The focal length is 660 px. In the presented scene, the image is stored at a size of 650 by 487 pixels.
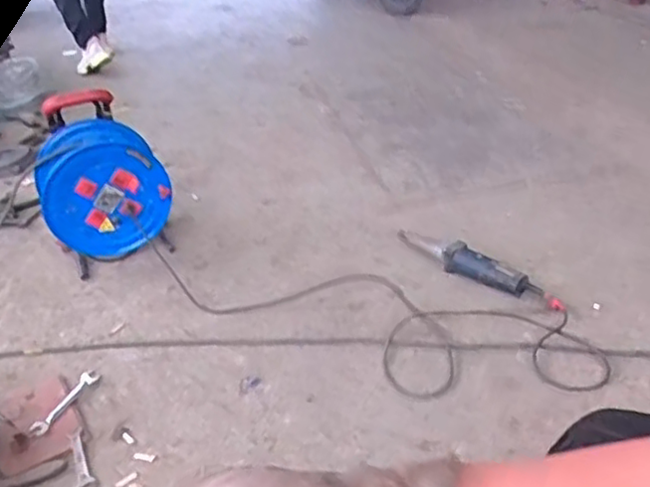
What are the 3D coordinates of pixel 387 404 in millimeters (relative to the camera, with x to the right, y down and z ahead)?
(110, 283, 1162)

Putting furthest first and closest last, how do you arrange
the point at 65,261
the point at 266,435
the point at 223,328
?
the point at 65,261 > the point at 223,328 > the point at 266,435

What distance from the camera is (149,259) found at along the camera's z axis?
1.691m

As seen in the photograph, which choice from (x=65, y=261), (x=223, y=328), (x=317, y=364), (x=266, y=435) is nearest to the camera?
(x=266, y=435)

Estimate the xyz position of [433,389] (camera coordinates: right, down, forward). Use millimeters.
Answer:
(199, 267, 1210)

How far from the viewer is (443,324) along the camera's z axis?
1.376 meters

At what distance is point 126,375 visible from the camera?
133.9 cm

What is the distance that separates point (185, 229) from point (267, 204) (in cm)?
24.8

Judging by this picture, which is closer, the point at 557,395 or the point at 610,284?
the point at 557,395

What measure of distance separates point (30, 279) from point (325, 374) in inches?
34.18

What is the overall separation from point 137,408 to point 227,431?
0.654 feet

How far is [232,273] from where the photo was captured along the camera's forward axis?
1626 mm

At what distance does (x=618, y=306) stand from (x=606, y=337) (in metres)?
0.089

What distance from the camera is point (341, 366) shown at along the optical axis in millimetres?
1296

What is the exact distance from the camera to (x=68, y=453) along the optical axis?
1171 millimetres

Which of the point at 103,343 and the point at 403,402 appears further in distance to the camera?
the point at 103,343

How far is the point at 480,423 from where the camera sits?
42.41 inches

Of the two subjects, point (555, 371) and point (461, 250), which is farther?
point (461, 250)

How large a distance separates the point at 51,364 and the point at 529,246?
1.115 meters

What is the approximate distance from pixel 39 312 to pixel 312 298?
2.119ft

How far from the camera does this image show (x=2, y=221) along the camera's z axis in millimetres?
1926

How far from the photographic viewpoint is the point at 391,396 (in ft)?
3.870

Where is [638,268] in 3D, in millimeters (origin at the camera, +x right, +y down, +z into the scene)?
(705, 57, 1474)
